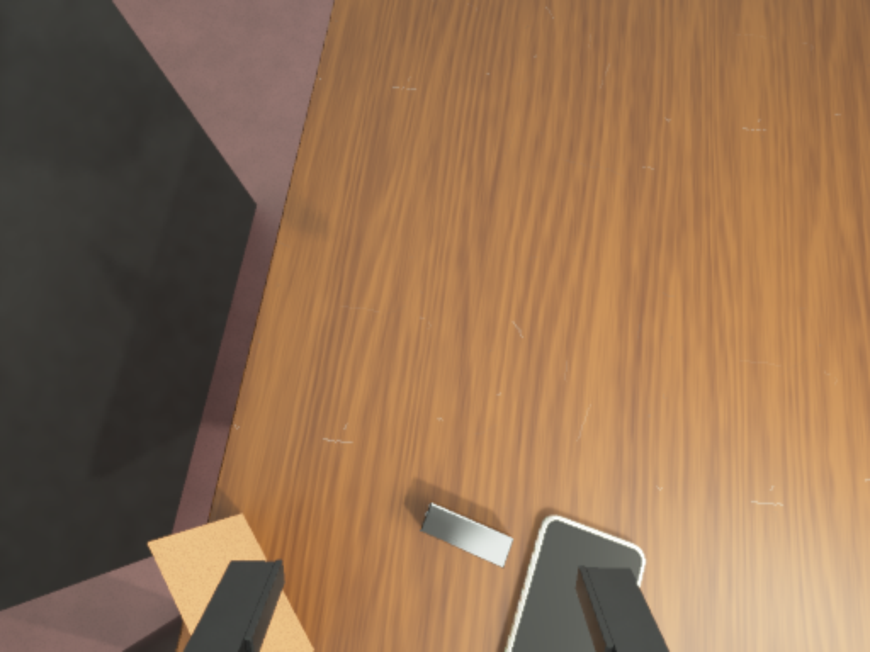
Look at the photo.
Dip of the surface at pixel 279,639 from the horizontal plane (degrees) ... 90
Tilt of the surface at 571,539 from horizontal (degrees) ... 0
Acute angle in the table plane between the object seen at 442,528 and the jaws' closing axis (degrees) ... 21
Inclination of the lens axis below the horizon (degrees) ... 75
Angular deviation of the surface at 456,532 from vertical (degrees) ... 90
